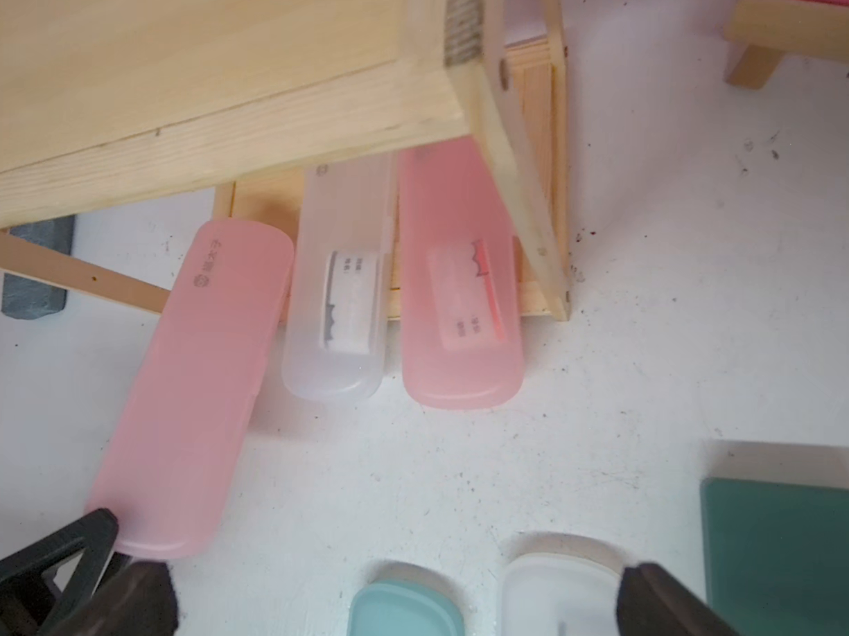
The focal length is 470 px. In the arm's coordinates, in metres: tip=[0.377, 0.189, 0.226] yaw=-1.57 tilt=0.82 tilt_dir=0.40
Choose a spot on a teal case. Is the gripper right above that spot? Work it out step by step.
Teal case: at (404, 633)
Where the gripper would land: (540, 509)
Gap right in the image ≈ -0.087 m
Gap up in the image ≈ -0.070 m
Image right, in the arm's axes = (cos(yaw), sin(yaw)) = (cos(-1.57), sin(-1.57)) = (0.001, -1.000)
Image up, in the arm's axes = (-sin(yaw), cos(yaw)) = (1.000, 0.001)
Move = gap right × image right + gap up × image up = -0.087 × (0.001, -1.000) + (-0.070) × (1.000, 0.001) = (-0.070, 0.087) m
Target = tip + move = (0.377, 0.189) + (-0.070, 0.087) = (0.307, 0.276) m
Distance to move = √((-0.070)² + 0.087²) = 0.112 m
Lined up (within 0.02 m)? 0.112 ≥ 0.02, so no
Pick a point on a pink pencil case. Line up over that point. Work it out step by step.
Pink pencil case: at (168, 466)
Where the gripper would land: (540, 509)
Gap right in the image ≈ -0.196 m
Gap up in the image ≈ 0.022 m
Image right, in the arm's axes = (cos(yaw), sin(yaw)) = (cos(-1.57), sin(-1.57)) = (0.001, -1.000)
Image up, in the arm's axes = (-sin(yaw), cos(yaw)) = (1.000, 0.001)
Move = gap right × image right + gap up × image up = -0.196 × (0.001, -1.000) + 0.022 × (1.000, 0.001) = (0.022, 0.196) m
Target = tip + move = (0.377, 0.189) + (0.022, 0.196) = (0.399, 0.385) m
Distance to move = √(0.022² + 0.196²) = 0.197 m
Lined up before moving (within 0.02 m)? 0.197 ≥ 0.02, so no
